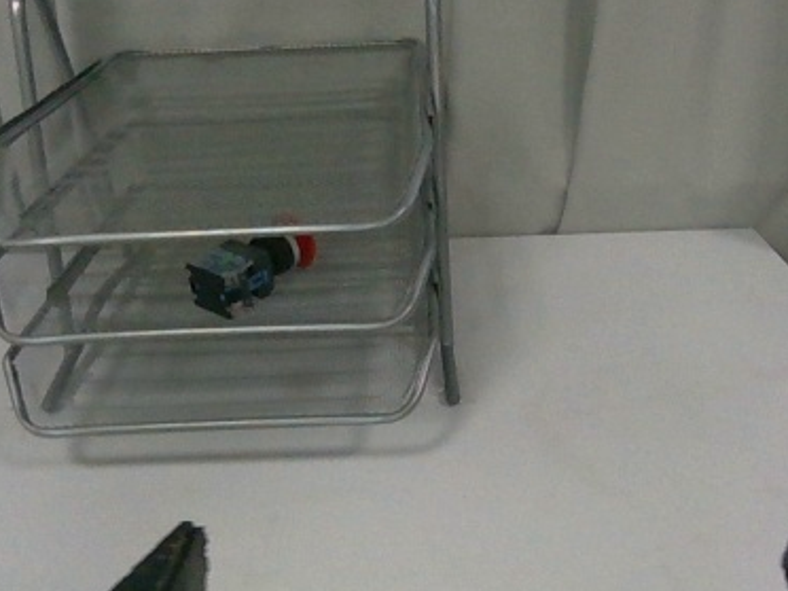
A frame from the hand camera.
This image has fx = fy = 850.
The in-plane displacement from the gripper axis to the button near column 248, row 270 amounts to 10 cm left and 15 cm down.
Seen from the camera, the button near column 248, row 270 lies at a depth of 50 cm.
